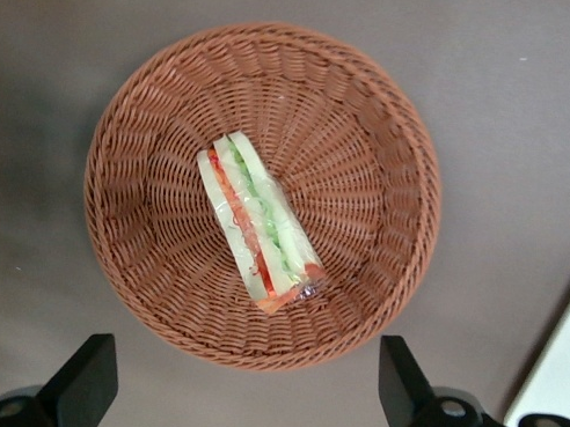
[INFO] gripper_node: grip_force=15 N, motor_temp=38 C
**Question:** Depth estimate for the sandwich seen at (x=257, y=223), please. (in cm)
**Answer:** 33.0

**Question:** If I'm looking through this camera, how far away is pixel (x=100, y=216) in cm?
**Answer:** 37.9

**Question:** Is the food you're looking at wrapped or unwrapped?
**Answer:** Wrapped in clear plastic

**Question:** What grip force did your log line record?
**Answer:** The log line recorded a grip force of 15 N.

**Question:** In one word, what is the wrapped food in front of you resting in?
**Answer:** Basket

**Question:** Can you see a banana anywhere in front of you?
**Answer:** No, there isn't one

